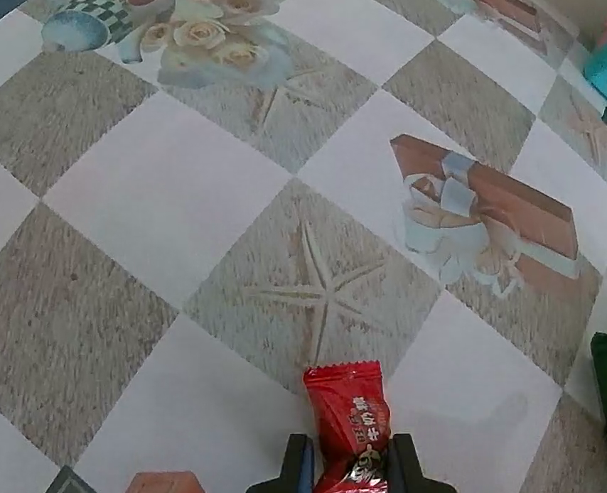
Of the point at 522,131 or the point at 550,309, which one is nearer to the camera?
the point at 550,309

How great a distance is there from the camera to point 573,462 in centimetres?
13.3

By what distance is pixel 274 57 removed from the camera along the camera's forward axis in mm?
175

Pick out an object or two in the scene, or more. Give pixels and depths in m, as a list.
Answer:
- small red candy wrapper (350,420): 0.112 m

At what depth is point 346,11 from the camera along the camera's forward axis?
0.198 m

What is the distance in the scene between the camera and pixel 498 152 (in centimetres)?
18.1

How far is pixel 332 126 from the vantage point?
0.166 m

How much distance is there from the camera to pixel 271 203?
14.8 cm

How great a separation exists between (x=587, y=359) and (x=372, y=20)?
0.616 ft

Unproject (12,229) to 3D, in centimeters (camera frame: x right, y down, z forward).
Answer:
(-10.0, -1.1, 12.7)

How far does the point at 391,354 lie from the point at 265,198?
0.067 metres

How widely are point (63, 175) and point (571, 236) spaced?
8.26 inches

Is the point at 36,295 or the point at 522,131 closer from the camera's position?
the point at 36,295

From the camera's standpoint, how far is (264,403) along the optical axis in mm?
123

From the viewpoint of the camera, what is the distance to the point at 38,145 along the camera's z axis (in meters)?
0.141

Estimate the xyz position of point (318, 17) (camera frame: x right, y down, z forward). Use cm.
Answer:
(0.5, -11.2, 19.2)

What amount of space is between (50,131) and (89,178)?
0.103 ft

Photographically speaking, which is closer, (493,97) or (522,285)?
(522,285)
